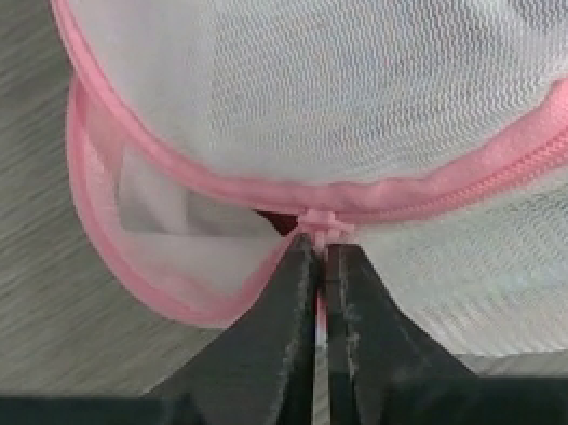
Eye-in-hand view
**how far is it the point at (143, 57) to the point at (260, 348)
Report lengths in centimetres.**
7.6

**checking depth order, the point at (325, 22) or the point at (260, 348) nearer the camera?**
point at (260, 348)

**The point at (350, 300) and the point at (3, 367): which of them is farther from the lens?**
point at (3, 367)

